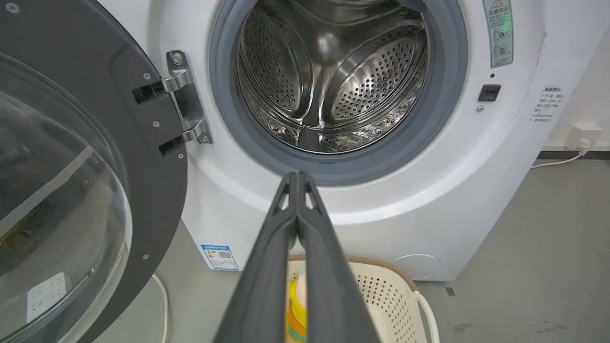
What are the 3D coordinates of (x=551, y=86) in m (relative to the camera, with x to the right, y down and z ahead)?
(0.303, -0.097, 0.261)

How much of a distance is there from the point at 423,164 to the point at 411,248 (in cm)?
20.3

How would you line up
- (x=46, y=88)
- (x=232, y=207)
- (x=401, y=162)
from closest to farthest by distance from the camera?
1. (x=46, y=88)
2. (x=401, y=162)
3. (x=232, y=207)

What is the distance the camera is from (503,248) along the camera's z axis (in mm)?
622

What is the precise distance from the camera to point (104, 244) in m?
0.281

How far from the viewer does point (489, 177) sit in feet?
1.139

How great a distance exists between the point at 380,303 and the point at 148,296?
58.1cm

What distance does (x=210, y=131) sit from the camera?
0.372m

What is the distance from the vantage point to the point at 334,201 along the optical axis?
1.434ft

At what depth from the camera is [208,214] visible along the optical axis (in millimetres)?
471

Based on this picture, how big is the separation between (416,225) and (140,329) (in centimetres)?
66.3

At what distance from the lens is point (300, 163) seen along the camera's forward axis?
431 millimetres

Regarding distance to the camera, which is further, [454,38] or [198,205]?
[198,205]

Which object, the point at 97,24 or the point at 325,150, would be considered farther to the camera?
the point at 325,150

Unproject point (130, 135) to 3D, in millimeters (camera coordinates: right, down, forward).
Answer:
(-200, -37, 268)

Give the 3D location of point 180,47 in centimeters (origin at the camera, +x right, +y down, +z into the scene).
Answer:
(-15.9, -15.7, 30.1)

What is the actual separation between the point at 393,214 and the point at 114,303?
447mm

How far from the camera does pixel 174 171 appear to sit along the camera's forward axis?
13.01 inches

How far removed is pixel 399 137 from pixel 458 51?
148 mm

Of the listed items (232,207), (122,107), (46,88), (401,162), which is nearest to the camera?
(46,88)

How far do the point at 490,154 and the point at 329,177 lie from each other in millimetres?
241

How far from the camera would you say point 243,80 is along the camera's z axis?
1.276 ft

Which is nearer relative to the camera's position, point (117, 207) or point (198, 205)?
point (117, 207)
